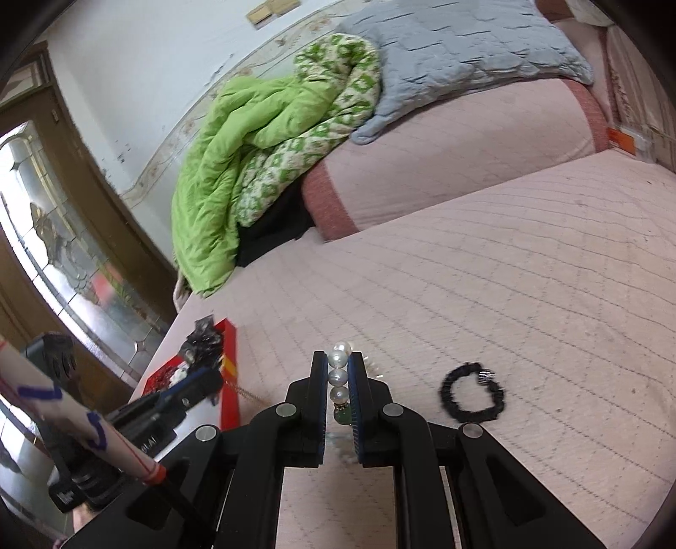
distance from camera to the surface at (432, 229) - 396 millimetres
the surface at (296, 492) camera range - 184 millimetres
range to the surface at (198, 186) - 625 millimetres
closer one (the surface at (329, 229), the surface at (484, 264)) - the surface at (484, 264)
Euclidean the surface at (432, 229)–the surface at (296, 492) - 407 millimetres
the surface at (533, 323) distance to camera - 190 millimetres
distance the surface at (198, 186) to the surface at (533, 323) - 791 millimetres
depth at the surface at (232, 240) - 683 millimetres
